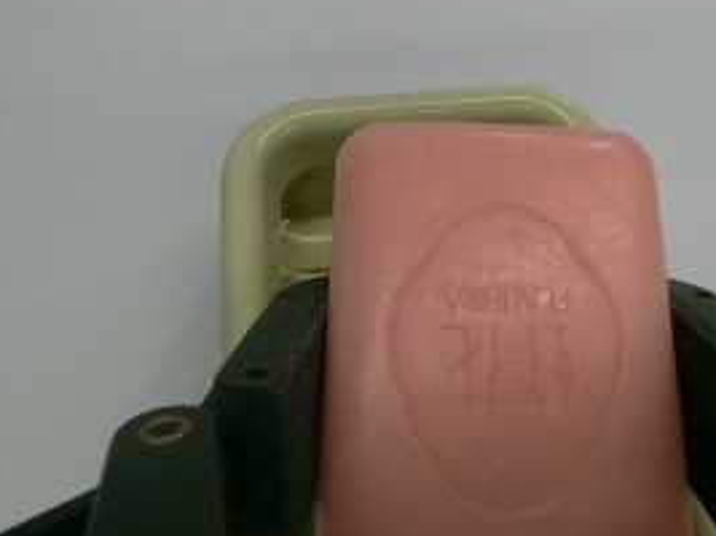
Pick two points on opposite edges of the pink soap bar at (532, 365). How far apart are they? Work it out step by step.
True size ≈ 4.8 cm
Edge pixels: (328, 365), (671, 365)
Apparent size = 671 - 328 = 343 px
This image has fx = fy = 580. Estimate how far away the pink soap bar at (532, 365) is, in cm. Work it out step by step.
Depth = focal length · true size / apparent size = 580 · 4.8 / 343 = 8.1 cm
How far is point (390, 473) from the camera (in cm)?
7.5
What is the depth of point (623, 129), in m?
0.173
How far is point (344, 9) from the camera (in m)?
0.183
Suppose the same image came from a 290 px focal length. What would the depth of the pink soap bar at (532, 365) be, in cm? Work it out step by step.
Depth = focal length · true size / apparent size = 290 · 4.8 / 343 = 4.1 cm
